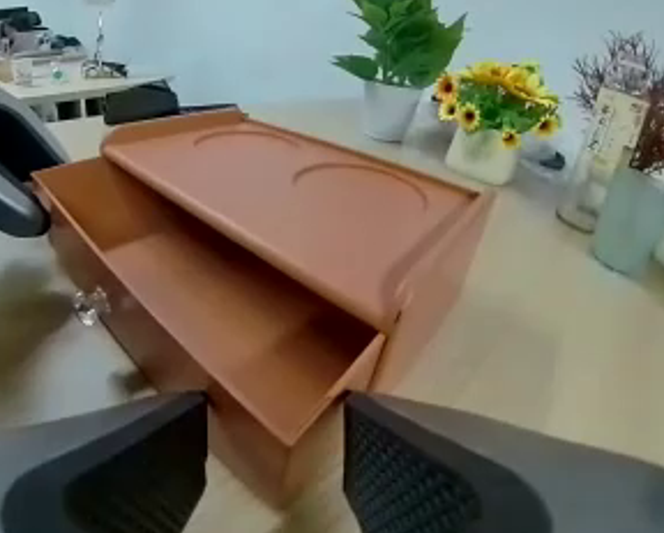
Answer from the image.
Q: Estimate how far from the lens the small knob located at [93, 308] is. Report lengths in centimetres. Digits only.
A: 14.3
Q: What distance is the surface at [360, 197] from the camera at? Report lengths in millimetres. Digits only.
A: 199
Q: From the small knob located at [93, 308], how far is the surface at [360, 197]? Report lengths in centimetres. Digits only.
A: 15.5
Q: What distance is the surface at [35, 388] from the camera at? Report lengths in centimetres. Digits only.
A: 13.4
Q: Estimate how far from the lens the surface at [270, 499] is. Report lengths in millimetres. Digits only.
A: 122
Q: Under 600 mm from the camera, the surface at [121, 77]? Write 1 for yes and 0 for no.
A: 0
